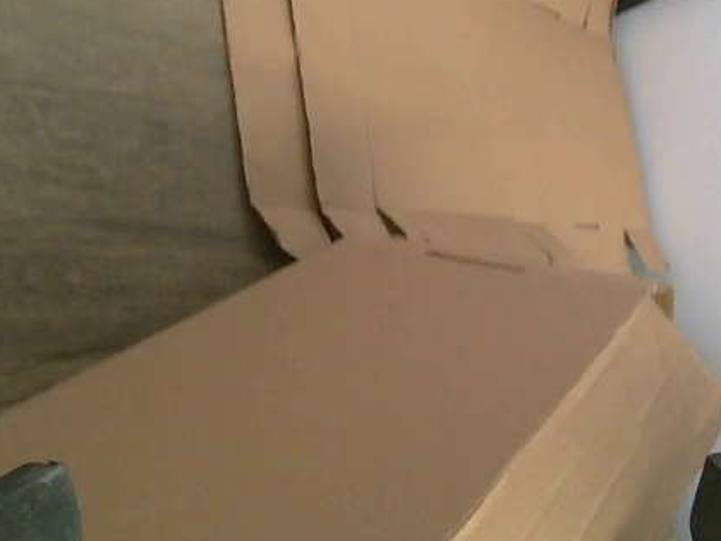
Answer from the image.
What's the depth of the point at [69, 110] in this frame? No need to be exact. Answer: 0.35 m
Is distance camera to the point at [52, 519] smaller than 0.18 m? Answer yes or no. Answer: yes
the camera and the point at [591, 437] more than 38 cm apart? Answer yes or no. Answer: no
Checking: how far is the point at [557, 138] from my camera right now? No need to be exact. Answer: 0.71 m
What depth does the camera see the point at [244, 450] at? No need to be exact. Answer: 0.21 m
